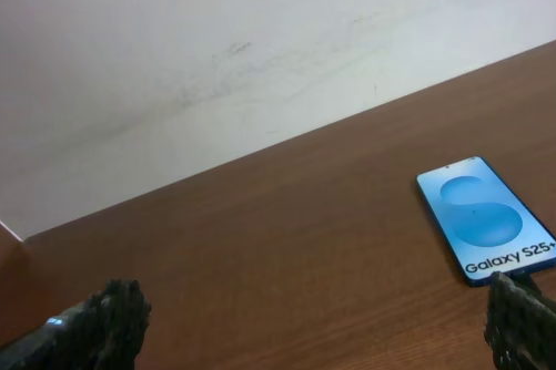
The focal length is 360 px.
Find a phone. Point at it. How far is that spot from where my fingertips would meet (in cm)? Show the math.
Where the fingertips would meet: pixel (315, 298), depth ≈ 9.5 cm
Phone: pixel (499, 238), depth ≈ 29.6 cm
Ahead = object depth - fingertip depth = 29.6 - 9.5 = 20.1 cm
Right of the fingertips ≈ 15.0 cm
Down from the fingertips ≈ 2.2 cm
Distance = √(ahead² + right² + down²) = √(20.1² + 15.0² + 2.2²) = 25.2 cm
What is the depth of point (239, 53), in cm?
56.5
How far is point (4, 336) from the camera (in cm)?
43.7
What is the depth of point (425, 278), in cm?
29.9
